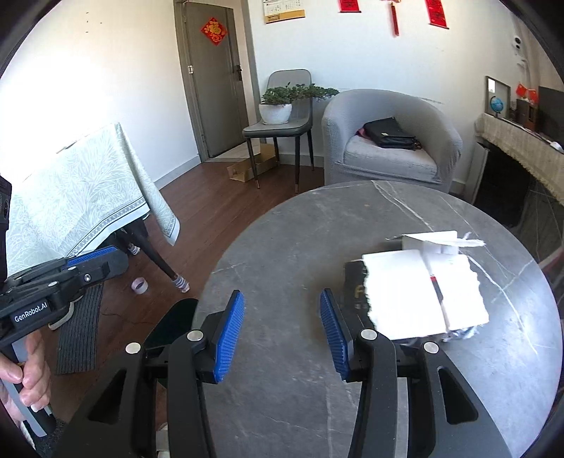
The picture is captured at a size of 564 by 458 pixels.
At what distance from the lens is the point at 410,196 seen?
309mm

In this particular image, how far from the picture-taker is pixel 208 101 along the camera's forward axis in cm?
195.8

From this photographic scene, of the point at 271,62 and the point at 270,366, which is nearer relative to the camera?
the point at 270,366

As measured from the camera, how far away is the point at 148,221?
1364 mm

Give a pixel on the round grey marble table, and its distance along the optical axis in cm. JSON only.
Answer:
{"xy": [282, 246], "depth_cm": 24.9}

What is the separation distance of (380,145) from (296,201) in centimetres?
93.2

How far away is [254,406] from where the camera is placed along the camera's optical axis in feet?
0.390

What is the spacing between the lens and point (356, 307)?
0.143 m

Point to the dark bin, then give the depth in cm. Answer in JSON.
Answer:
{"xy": [169, 324], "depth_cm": 45.6}

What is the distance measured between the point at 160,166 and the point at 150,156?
6.57 inches

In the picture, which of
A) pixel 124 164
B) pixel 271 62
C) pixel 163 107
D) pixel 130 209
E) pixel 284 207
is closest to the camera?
pixel 284 207

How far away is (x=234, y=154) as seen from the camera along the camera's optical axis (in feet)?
7.373

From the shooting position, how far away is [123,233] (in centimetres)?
97.6

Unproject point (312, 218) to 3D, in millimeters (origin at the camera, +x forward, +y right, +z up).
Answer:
(284, 40, 25)

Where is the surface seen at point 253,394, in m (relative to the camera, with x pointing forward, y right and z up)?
(0.127, -0.021, -0.114)

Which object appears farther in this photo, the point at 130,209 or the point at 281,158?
the point at 281,158

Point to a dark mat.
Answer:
[79, 334]

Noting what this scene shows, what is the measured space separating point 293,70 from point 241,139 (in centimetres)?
149.1

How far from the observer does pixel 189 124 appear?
1.908 meters

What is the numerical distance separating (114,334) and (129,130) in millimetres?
1624
